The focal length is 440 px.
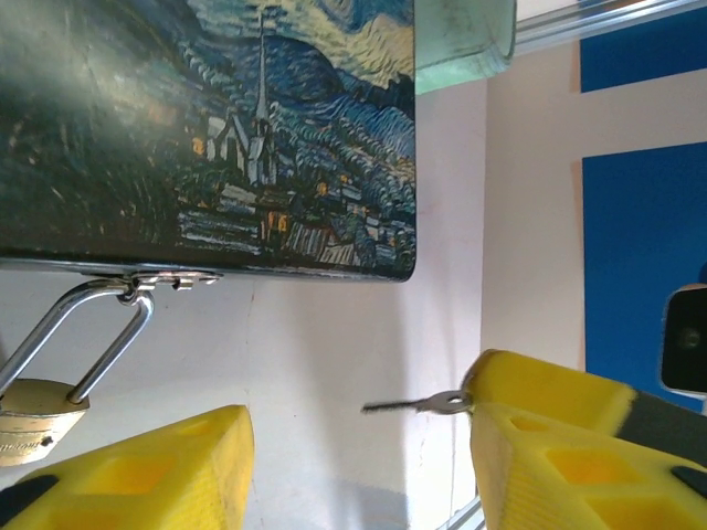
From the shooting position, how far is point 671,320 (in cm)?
17.7

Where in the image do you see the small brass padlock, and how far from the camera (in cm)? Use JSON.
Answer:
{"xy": [33, 417], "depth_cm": 11.9}

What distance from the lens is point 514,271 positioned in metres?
0.675

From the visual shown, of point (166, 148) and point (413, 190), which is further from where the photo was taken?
point (413, 190)

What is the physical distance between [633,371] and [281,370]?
53.4 centimetres

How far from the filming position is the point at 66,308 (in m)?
0.106

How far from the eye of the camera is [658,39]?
0.643 m

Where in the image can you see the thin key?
(425, 404)

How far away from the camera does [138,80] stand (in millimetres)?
85

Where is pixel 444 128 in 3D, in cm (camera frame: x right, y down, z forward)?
(10.4, -15.6, 49.8)

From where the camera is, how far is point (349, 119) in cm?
15.2

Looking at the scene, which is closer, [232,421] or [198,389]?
[232,421]

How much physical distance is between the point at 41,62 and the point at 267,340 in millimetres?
183

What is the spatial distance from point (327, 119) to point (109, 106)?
0.241 ft

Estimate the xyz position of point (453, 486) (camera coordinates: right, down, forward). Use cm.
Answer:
(11.3, 25.2, 48.9)

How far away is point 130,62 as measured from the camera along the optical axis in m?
0.084

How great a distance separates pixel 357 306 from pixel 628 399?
219 millimetres

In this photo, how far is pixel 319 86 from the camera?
0.451 ft

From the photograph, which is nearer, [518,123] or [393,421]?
[393,421]
